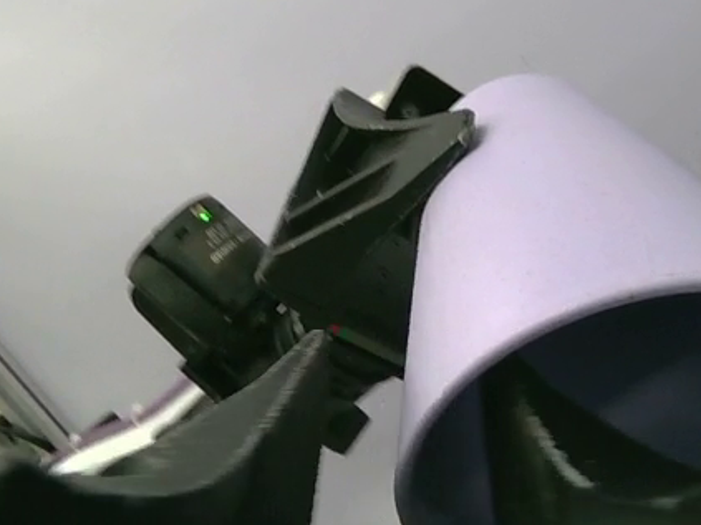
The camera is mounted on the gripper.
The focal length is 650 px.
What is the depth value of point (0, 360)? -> The camera is 70.7 centimeters from point (0, 360).
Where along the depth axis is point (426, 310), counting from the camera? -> Around 12.8 centimeters.
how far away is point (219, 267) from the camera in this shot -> Depth: 30.6 centimeters.
